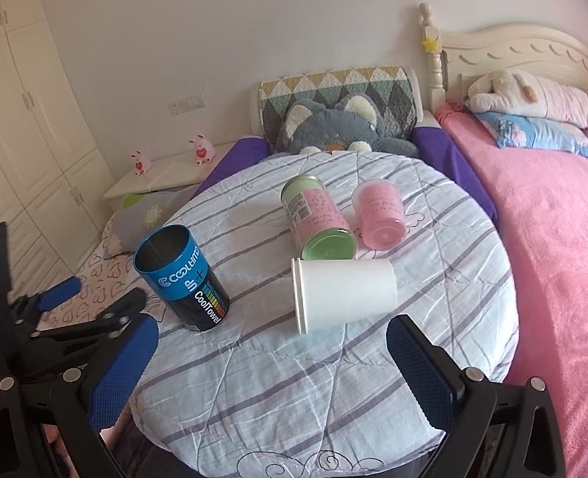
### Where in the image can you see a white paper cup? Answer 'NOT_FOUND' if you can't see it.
[342, 292]

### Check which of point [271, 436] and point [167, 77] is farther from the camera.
point [167, 77]

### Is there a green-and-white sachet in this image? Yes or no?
no

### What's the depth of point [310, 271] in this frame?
23.2 cm

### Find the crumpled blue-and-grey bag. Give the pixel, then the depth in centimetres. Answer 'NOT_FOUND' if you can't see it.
NOT_FOUND

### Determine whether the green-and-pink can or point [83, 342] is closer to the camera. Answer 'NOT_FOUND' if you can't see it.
point [83, 342]

